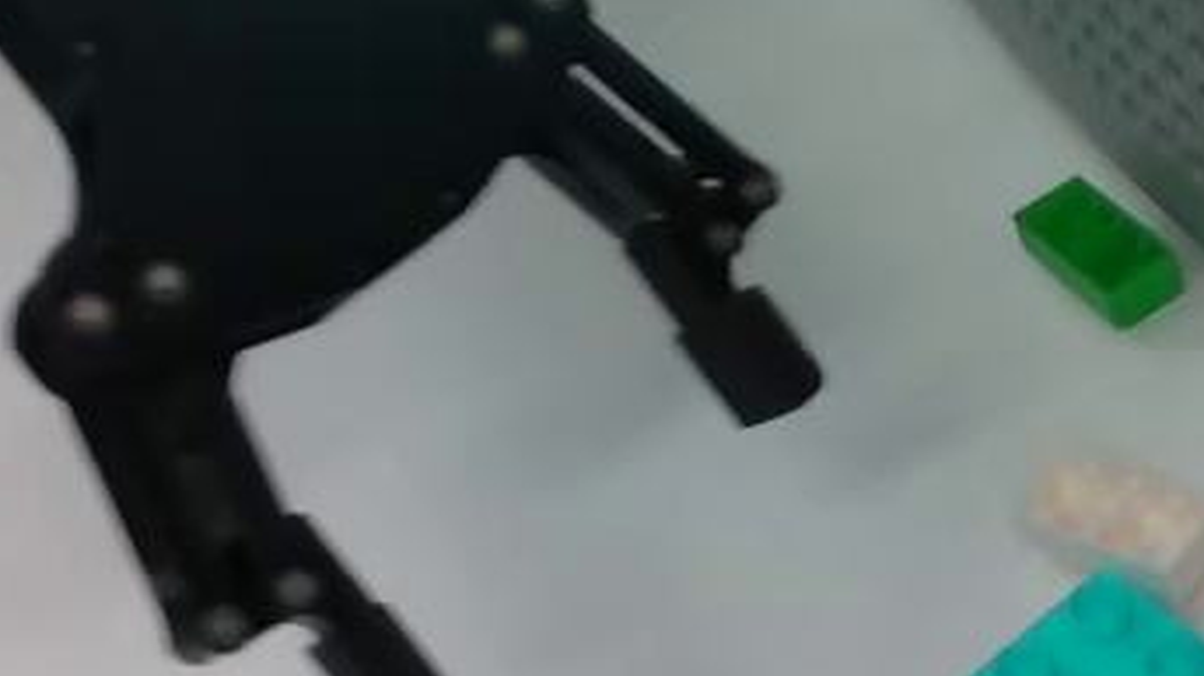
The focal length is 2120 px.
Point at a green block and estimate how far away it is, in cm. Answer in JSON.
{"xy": [1114, 260], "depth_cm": 38.2}
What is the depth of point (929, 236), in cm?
42.2
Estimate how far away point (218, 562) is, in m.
0.28
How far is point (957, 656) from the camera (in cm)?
34.6
